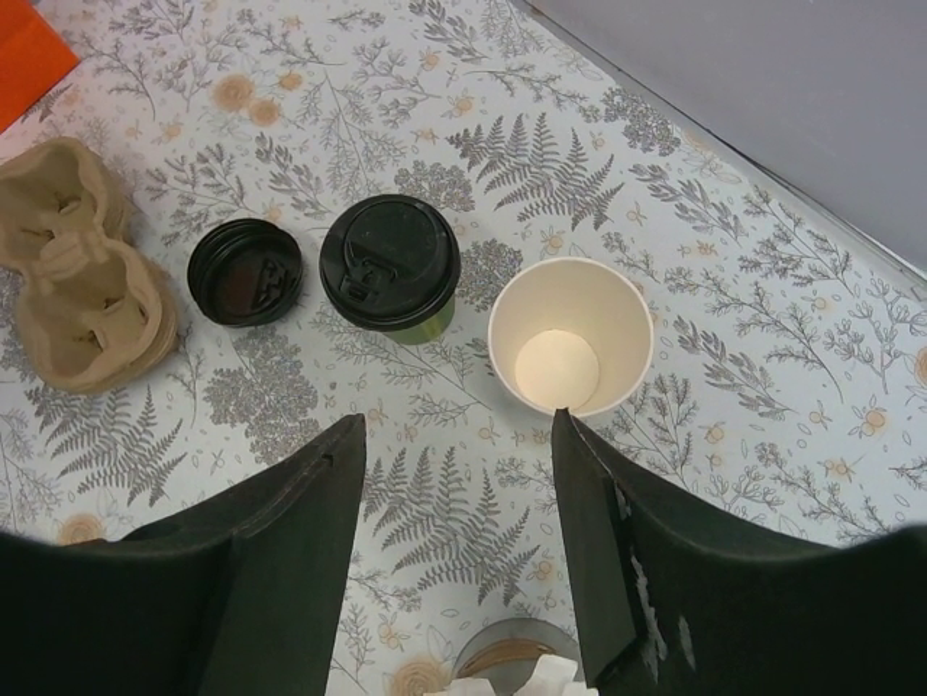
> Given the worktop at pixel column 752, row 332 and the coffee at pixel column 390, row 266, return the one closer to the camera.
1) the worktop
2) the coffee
2)
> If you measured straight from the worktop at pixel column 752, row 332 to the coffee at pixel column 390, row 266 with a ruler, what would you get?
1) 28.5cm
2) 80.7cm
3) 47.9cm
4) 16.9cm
1)
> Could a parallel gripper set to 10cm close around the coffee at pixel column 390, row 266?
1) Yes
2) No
1)
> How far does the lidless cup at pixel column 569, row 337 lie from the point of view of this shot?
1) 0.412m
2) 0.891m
1)
